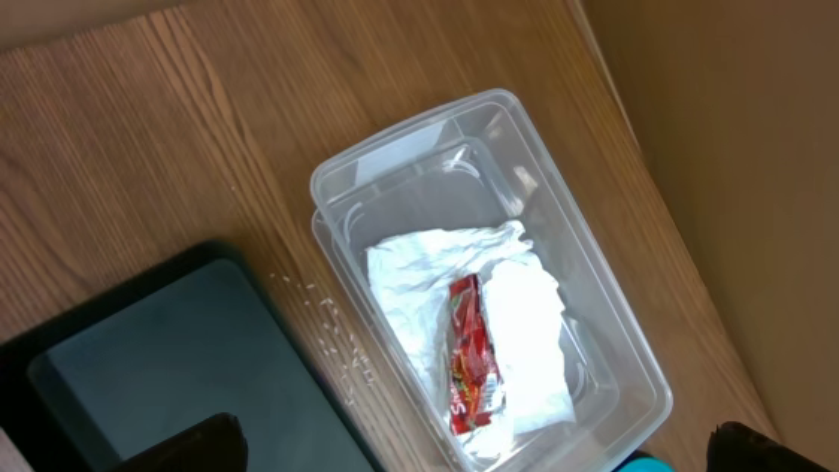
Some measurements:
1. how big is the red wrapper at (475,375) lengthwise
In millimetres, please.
I'd put the red wrapper at (475,375) at 129mm.
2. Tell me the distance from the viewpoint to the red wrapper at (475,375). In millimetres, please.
413mm from the camera.
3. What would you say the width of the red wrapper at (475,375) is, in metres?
Close to 0.038m.
